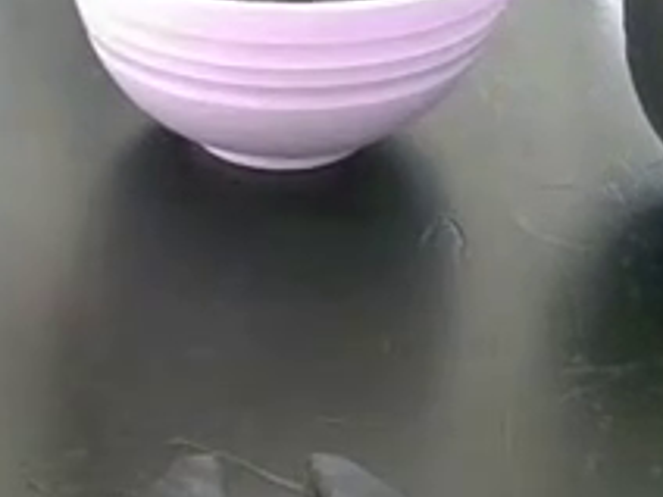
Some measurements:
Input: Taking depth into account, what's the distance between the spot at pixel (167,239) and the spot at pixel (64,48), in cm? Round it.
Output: Around 15 centimetres.
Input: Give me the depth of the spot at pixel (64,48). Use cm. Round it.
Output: The camera is 44 centimetres from the spot at pixel (64,48).
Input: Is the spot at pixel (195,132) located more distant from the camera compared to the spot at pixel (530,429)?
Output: yes
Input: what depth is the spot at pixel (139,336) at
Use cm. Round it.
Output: Around 29 centimetres.
